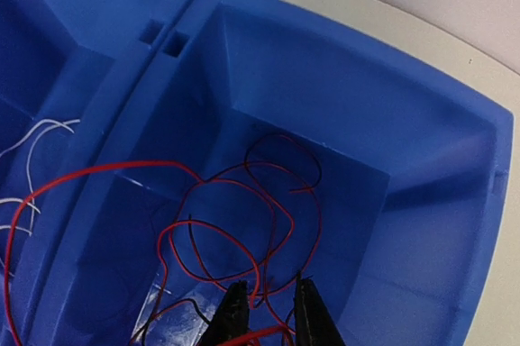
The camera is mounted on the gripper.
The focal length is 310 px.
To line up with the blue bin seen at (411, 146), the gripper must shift right.
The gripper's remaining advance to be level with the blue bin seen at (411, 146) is 3.2 in.
